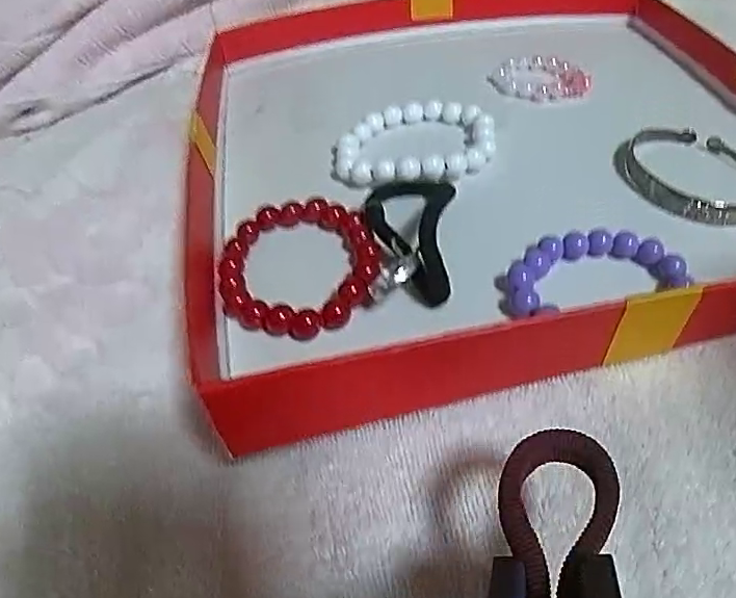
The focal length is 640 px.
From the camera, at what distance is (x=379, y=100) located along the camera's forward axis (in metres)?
0.302

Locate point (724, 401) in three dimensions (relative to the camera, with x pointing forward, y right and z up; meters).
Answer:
(0.168, 0.106, -0.029)

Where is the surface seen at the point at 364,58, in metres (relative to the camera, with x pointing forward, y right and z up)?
(0.339, -0.008, 0.133)

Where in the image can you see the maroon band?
(557, 520)

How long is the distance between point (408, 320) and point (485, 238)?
46mm

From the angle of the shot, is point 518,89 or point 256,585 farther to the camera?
point 518,89

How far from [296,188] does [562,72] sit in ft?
0.493

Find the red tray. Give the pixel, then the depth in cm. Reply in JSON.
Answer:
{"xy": [438, 385], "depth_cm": 17.0}

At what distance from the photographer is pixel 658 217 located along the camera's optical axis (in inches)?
8.80

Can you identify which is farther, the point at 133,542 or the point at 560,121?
the point at 560,121

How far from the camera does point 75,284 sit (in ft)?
0.800

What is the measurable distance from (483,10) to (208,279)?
254mm

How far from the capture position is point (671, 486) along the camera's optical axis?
0.498 feet

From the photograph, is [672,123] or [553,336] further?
[672,123]

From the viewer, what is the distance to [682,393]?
0.566ft

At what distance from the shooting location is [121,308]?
0.231m

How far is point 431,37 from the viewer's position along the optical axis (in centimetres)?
35.2

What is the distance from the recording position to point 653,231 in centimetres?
21.9

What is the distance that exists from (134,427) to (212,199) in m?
0.095
